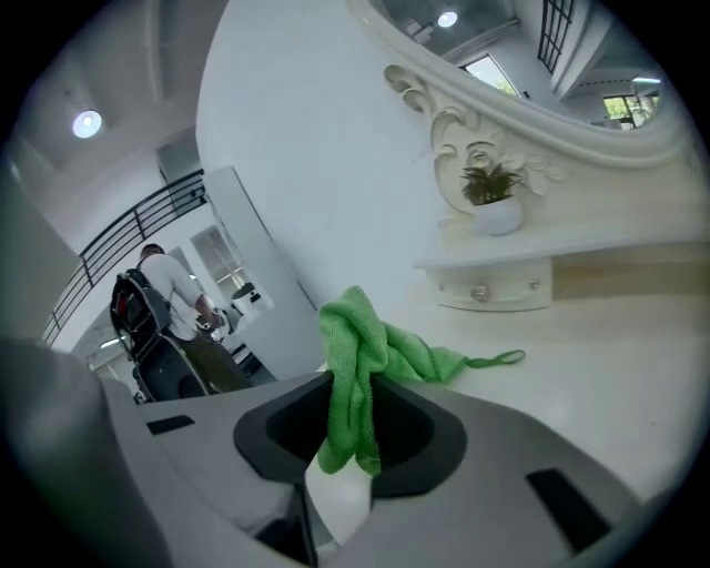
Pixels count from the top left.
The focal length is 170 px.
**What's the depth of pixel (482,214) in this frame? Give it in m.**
0.177 m

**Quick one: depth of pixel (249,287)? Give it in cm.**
206.2 cm

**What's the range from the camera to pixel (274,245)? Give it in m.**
1.174 m

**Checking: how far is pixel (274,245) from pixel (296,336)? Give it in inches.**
28.4 in

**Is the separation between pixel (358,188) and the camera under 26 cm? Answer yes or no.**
no

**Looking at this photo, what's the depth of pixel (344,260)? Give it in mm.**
670 mm

